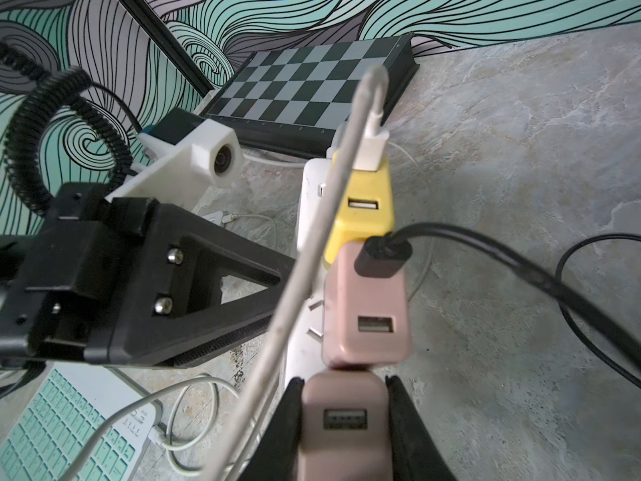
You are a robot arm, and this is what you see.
Q1. what is distance of point (360,352) to the camera
A1. 0.081 metres

Q2. Please tell me whether the yellow charger located at (365,220) or point (176,394) is farther from the camera.
A2. point (176,394)

Q3. What's the depth to the black plug located at (382,258)?
A3. 0.080 metres

Q4. Which of the two, point (575,221) or point (379,267), is further from the camera?
A4. point (575,221)

Q5. At what distance from the camera does point (239,324) appear?
A5. 0.128 metres

Q6. Where along the depth axis is point (234,314), counting from the camera?
A6. 0.128 metres

Q7. Depth to point (207,342), please.
A7. 0.135 metres

